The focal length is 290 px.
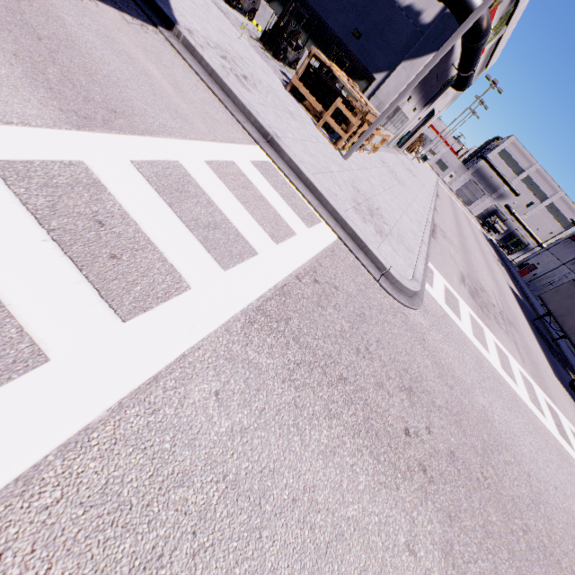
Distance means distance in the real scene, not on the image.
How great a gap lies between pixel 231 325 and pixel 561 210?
88.1m

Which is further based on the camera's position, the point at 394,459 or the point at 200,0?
the point at 200,0

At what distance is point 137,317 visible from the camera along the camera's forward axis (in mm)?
2596

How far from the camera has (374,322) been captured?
17.9ft

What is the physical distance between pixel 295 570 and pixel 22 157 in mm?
4365

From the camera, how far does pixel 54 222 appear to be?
2.60m

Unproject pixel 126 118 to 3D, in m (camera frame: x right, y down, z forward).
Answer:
(-2.32, -2.43, 4.13)

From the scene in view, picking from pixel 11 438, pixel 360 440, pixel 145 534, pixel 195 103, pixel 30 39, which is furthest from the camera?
pixel 195 103

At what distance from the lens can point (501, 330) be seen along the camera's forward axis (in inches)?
509

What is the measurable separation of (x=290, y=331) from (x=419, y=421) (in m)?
2.66

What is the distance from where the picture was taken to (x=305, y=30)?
1581cm

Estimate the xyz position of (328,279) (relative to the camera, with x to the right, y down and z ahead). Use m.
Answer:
(0.75, -0.14, 5.26)

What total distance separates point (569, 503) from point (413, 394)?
18.3 feet

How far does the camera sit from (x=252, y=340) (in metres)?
3.29

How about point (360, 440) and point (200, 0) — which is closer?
point (360, 440)

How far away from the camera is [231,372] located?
2.89 m

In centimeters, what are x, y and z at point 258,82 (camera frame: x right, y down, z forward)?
(-91, -642, 898)

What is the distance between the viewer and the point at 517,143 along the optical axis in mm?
62969

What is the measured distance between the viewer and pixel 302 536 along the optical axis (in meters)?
2.44

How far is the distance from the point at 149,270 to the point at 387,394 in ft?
12.3

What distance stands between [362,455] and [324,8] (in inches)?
795

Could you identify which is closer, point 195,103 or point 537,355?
point 195,103

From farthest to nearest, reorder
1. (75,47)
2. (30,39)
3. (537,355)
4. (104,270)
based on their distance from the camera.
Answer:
(537,355) > (75,47) > (30,39) > (104,270)
